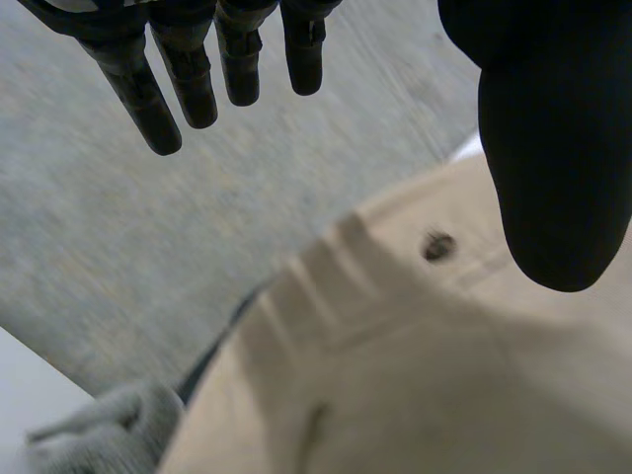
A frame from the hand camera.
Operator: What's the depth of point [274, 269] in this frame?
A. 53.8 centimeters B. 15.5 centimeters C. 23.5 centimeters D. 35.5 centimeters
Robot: A
